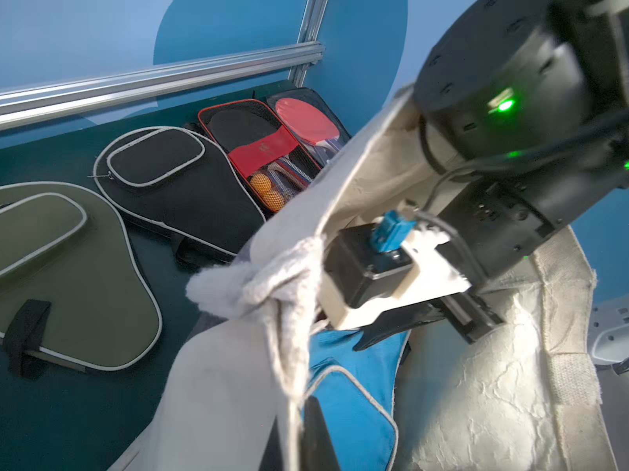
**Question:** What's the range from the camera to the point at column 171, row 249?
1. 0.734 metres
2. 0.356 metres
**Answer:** 2

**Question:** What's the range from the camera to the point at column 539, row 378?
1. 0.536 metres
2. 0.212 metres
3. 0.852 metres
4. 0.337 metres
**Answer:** 2

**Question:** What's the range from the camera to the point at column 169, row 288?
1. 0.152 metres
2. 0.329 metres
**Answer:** 2

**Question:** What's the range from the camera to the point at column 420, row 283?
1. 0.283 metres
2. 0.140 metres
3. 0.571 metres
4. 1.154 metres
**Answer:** 2

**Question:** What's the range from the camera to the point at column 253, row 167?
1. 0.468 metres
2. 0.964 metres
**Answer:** 1

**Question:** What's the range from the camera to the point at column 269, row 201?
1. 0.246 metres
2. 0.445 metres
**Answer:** 2

